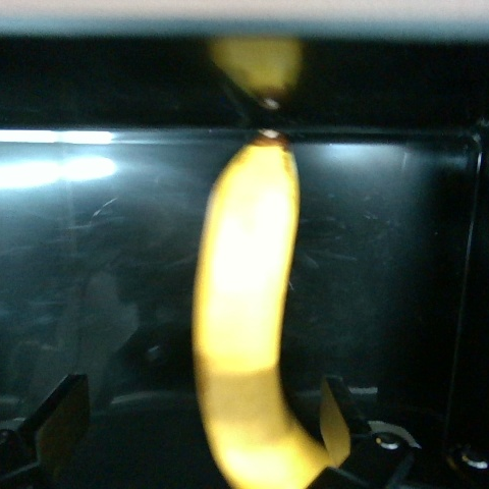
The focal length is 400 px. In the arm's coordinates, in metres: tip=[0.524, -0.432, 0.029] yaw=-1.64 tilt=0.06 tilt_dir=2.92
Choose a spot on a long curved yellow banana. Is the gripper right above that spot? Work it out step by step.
Long curved yellow banana: at (261, 447)
Where the gripper would land: (204, 398)
Gap right in the image ≈ 0.023 m
Gap up in the image ≈ -0.018 m
Image right, in the arm's axes = (cos(yaw), sin(yaw)) = (cos(-1.64), sin(-1.64)) = (-0.069, -0.998)
Image up, in the arm's axes = (-sin(yaw), cos(yaw)) = (0.998, -0.069)
Move = gap right × image right + gap up × image up = 0.023 × (-0.069, -0.998) + (-0.018) × (0.998, -0.069) = (-0.020, -0.022) m
Goal = tip + move = (0.524, -0.432) + (-0.020, -0.022) = (0.504, -0.454) m
Length of the move = √((-0.020)² + (-0.022)²) = 0.030 m
Lined up (within 0.02 m)? 0.030 ≥ 0.02, so no
